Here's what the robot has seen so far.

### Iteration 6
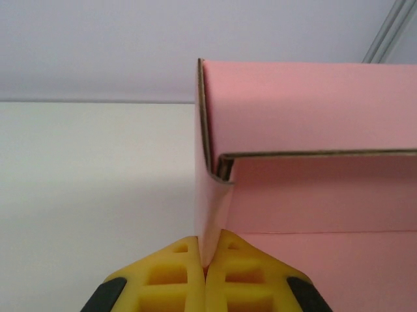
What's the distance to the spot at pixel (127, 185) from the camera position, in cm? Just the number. 30
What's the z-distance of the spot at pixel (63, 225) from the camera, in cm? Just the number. 25

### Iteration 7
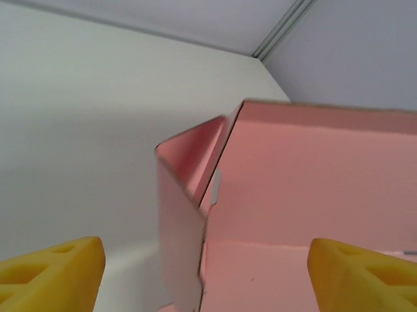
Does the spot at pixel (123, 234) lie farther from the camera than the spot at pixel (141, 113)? nope
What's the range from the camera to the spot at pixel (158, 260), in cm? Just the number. 27
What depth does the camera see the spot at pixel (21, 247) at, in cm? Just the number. 21
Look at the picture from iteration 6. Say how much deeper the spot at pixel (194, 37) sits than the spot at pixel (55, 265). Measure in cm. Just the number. 23
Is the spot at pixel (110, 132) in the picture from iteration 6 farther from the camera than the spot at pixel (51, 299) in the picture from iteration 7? yep
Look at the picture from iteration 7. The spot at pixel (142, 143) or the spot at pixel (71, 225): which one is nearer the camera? spot at pixel (71, 225)
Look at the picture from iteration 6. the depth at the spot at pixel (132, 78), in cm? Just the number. 46
